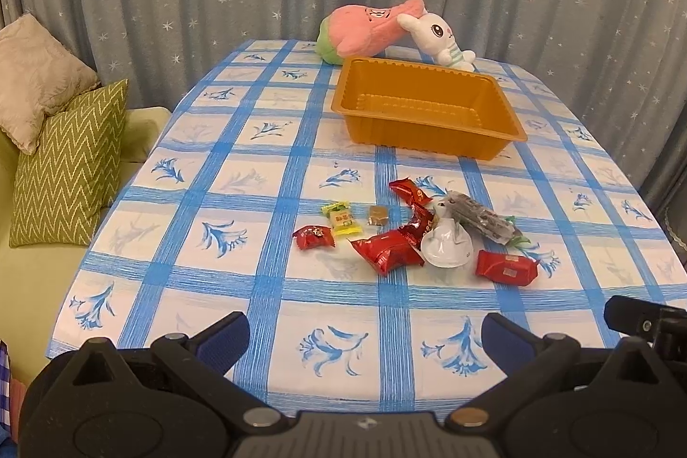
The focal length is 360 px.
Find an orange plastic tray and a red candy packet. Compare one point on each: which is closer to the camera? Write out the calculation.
Orange plastic tray: pixel (408, 104), depth ≈ 59.2 cm
Red candy packet: pixel (387, 251), depth ≈ 32.1 cm
Compare the depths: 32.1 < 59.2
Closer to the camera: red candy packet
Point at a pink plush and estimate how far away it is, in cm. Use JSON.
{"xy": [358, 29], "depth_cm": 63.5}
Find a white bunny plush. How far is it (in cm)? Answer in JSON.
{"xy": [432, 35], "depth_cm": 62.8}
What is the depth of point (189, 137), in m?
0.476
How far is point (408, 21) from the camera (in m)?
0.624
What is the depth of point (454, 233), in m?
0.349
